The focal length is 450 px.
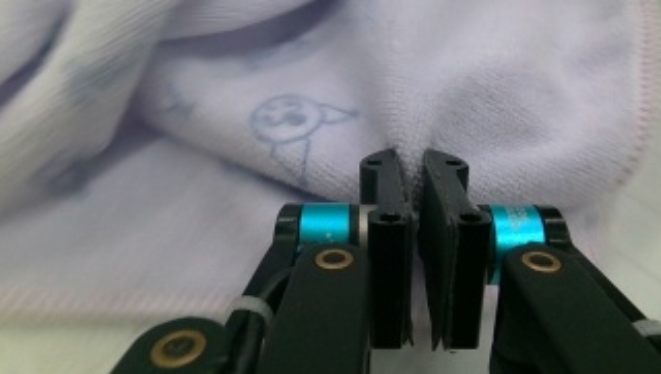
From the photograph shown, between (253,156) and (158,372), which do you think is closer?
(158,372)

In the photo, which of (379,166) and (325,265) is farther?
(379,166)

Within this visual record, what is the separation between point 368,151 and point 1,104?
0.08m

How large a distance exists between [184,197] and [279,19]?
0.06 meters

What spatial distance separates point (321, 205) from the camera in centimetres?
8.5

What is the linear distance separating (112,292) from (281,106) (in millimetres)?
54

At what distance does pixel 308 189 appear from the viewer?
0.332 ft

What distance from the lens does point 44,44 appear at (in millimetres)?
101

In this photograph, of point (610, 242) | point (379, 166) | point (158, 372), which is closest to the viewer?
point (158, 372)

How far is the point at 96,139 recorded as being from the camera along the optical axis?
10.3 centimetres

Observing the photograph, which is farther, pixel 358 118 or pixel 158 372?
pixel 358 118

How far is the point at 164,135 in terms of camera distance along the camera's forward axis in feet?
0.37

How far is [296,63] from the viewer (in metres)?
0.13

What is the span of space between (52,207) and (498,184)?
9.9 cm

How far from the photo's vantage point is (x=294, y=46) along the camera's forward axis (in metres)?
0.13

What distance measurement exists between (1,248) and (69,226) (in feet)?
0.04

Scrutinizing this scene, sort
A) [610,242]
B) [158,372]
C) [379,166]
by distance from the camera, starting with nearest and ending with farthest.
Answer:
[158,372] → [379,166] → [610,242]

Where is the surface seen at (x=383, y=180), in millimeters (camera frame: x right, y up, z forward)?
(11, 1, 89)

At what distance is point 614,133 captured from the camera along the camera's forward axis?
0.11m

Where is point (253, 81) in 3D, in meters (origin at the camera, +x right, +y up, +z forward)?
(-0.020, 0.028, 0.118)

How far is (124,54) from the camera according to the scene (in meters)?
0.10

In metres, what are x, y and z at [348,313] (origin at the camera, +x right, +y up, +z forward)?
(0.002, -0.017, 0.060)
